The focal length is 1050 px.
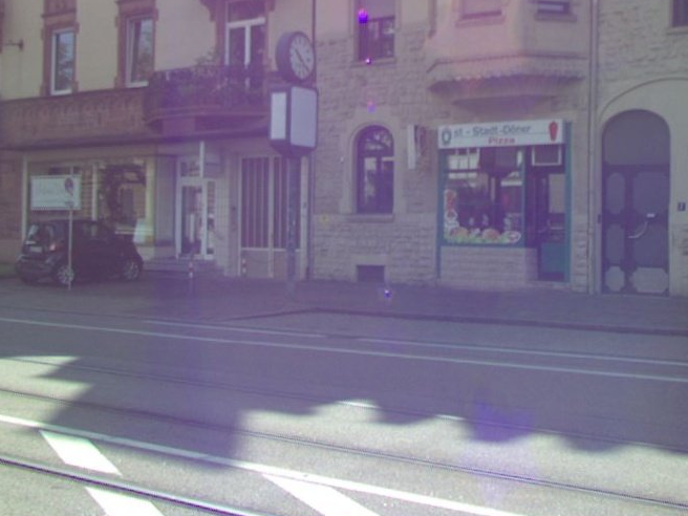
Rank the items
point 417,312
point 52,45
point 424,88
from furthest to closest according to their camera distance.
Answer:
point 52,45
point 424,88
point 417,312

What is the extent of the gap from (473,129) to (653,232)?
4.38m

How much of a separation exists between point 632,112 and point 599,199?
1814mm

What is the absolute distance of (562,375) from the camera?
37.8 ft

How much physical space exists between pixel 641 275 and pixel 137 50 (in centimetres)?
1621

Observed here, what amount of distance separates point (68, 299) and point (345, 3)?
9183 millimetres

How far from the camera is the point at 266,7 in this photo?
26.1 m

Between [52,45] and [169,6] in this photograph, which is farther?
[52,45]

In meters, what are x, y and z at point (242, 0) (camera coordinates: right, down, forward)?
(-2.62, -6.49, 26.87)

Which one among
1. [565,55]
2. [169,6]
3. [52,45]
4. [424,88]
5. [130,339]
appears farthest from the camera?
[52,45]

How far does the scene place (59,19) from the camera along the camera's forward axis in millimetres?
31220

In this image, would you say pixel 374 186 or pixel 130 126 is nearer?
pixel 374 186

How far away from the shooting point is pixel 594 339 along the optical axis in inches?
631

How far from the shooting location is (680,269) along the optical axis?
19758mm

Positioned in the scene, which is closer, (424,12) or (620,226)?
(620,226)

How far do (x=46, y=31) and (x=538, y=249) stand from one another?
17550 millimetres

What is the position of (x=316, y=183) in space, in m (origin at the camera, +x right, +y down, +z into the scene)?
(-0.67, -1.78, 25.16)

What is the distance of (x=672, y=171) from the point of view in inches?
781

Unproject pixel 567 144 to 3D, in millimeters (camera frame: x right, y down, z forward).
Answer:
(4555, -2257, 21016)

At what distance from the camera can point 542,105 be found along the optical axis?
21.3 metres

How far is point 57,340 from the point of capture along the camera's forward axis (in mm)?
14671

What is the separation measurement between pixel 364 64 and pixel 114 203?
1920 centimetres

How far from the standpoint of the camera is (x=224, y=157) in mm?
27039
